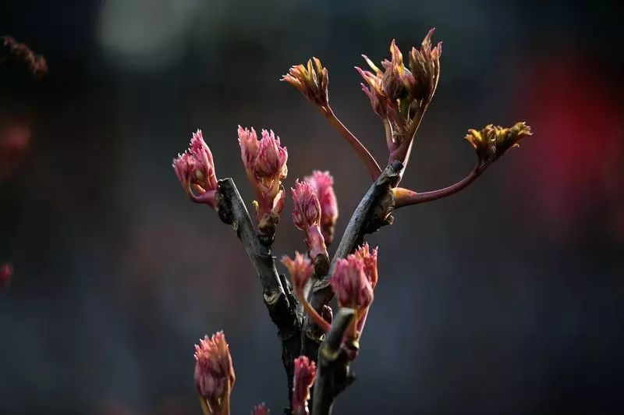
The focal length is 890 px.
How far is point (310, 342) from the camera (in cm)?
36.4
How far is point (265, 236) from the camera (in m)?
0.363
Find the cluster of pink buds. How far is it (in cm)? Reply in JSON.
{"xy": [402, 93], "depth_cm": 35.9}
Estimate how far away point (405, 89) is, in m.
0.357
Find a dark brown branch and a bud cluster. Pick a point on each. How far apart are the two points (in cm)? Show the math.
Dark brown branch: pixel (266, 274), depth ≈ 36.4 cm
Bud cluster: pixel (264, 174), depth ≈ 36.3 cm
Difference in the image plane ≈ 4.1 cm
Depth difference = 36.4 - 36.3 = 0.1 cm
Total distance = sqrt(difference in the image plane^2 + depth difference^2) = sqrt(4.1^2 + 0.1^2) = 4.1 cm
